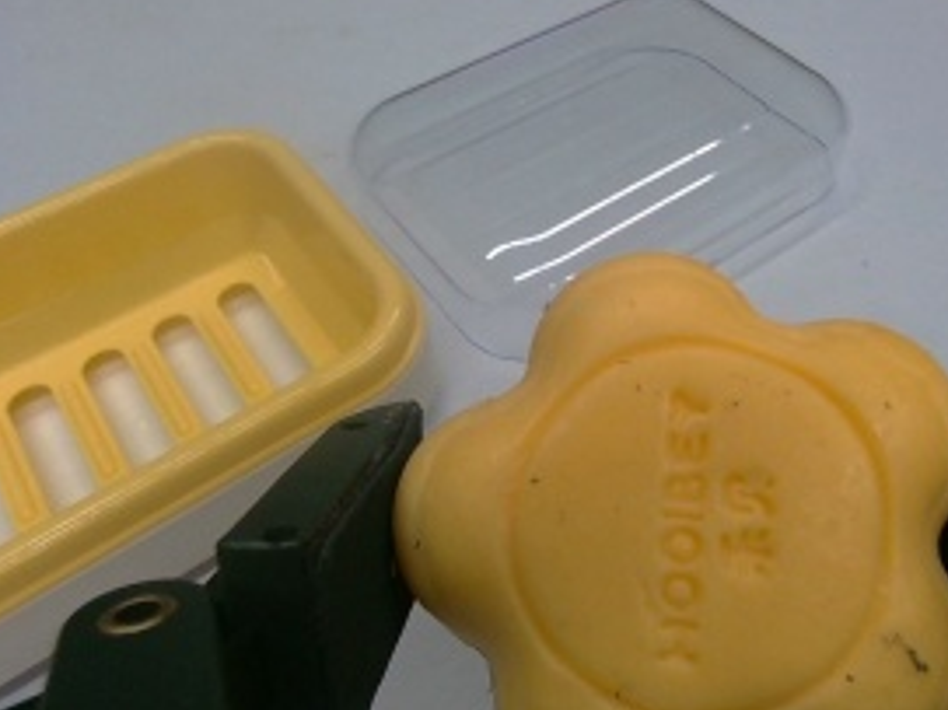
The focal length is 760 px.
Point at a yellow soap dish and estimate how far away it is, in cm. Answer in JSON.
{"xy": [124, 341], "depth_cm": 18.5}
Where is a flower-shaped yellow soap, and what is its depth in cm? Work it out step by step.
Pixel: (673, 512)
Opposite edges: (401, 546), (936, 537)
Size in pixels = sqrt((936 - 401)**2 + (546 - 537)**2) = 535 px
True size ~ 5.2 cm
Distance = focal length * true size / size in pixels = 760 * 5.2 / 535 = 7.4 cm
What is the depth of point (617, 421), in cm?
6.9
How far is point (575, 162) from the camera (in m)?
0.23
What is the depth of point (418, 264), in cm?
21.0
